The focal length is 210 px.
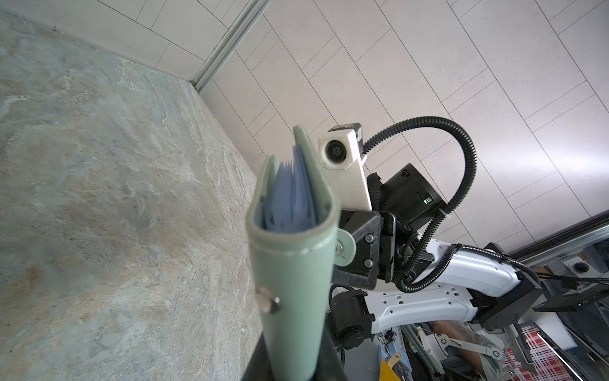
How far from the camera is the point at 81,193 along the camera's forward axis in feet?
0.94

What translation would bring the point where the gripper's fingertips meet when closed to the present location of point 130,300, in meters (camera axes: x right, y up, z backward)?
(-0.202, -0.063, -0.171)

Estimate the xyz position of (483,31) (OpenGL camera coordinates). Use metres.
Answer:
(0.470, 0.395, -0.528)

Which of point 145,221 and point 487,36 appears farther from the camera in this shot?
point 487,36

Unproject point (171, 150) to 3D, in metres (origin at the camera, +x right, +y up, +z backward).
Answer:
(-0.268, 0.108, -0.468)

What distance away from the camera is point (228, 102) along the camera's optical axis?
0.76 m

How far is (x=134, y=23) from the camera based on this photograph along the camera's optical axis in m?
0.49

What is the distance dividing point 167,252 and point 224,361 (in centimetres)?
17.7

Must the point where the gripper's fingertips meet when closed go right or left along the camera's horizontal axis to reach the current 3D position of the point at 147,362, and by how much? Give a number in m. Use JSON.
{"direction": "left", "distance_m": 0.167}

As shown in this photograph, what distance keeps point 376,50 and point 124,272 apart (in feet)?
2.42

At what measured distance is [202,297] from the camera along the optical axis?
1.120 feet

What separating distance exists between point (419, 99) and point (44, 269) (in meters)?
0.79

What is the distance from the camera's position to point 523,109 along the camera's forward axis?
1.772 feet

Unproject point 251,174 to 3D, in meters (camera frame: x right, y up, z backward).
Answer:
(-0.141, 0.087, -0.706)

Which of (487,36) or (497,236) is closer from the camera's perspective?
(487,36)

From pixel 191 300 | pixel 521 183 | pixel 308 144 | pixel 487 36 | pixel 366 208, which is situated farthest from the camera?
pixel 521 183

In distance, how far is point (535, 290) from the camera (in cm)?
31.7

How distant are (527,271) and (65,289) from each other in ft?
2.03

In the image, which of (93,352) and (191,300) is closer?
(93,352)

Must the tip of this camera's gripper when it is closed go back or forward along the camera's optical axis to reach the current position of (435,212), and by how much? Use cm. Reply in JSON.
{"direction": "forward", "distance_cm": 14.4}

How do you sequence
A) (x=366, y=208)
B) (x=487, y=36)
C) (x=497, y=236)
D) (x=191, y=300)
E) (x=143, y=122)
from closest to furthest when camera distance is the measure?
(x=366, y=208), (x=191, y=300), (x=143, y=122), (x=487, y=36), (x=497, y=236)

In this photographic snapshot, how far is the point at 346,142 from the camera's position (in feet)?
0.64

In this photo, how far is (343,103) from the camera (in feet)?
2.15

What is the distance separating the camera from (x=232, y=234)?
477mm

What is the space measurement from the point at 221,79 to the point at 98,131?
499mm

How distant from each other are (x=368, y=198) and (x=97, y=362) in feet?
1.01

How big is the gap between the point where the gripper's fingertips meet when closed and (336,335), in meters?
0.38
